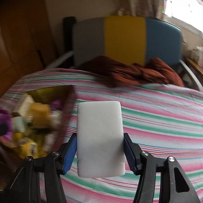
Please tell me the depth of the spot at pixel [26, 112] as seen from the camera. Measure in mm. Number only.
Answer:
300
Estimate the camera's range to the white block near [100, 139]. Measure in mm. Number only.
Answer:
103
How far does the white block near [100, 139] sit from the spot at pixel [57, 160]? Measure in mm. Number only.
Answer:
54
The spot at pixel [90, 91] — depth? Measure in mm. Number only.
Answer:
361
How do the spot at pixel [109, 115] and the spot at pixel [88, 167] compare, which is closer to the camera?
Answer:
spot at pixel [88, 167]
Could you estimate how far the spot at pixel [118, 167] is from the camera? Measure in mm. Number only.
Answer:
90
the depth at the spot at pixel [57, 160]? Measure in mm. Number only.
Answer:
64
